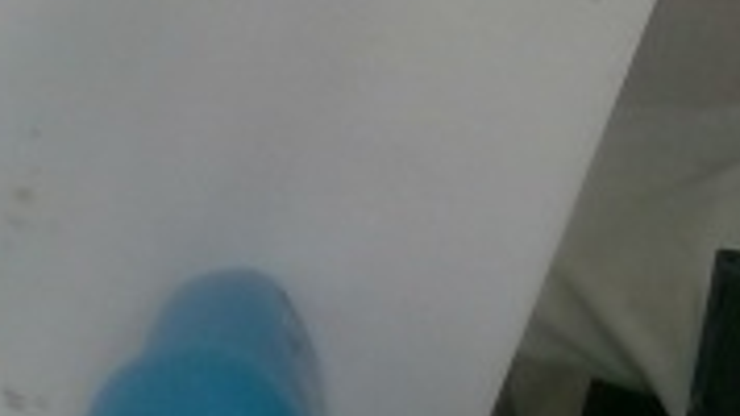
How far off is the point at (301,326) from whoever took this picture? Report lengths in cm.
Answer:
32.0 cm
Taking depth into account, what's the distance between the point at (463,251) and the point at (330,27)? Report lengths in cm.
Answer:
9.2 cm
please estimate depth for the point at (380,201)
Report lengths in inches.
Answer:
12.7 in
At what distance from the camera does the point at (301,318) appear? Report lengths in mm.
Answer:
322 mm
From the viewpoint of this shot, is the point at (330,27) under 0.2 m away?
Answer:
no
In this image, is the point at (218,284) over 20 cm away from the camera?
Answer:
yes
